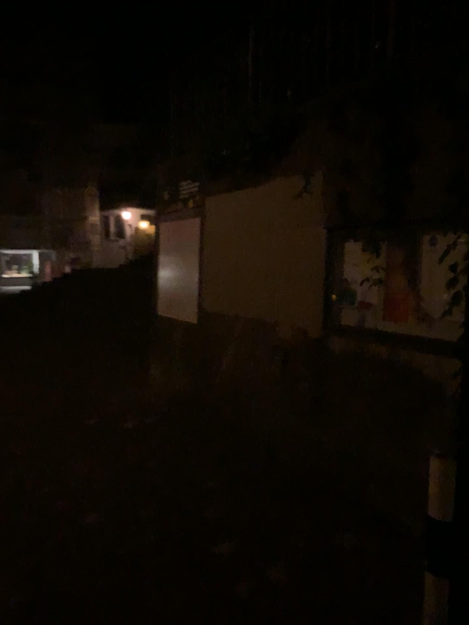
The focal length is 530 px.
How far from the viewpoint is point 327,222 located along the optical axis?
3.10 m

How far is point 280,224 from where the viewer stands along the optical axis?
139 inches

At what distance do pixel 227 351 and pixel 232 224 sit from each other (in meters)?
1.00

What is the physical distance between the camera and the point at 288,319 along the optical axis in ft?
11.4

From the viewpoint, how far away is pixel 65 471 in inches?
139

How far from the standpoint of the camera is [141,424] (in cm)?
440

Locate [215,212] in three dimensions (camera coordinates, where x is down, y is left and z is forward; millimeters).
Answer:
(-771, 153, 4355)

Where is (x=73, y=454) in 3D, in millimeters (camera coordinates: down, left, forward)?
(1075, 1159, 3812)

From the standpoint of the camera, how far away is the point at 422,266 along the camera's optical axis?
2555 millimetres

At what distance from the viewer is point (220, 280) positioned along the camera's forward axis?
14.0 ft

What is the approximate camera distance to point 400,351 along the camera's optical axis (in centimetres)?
264

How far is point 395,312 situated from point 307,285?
0.71 meters

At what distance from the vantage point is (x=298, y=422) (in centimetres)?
337

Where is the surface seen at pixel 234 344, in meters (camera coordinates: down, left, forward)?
(0.30, -0.01, 4.06)
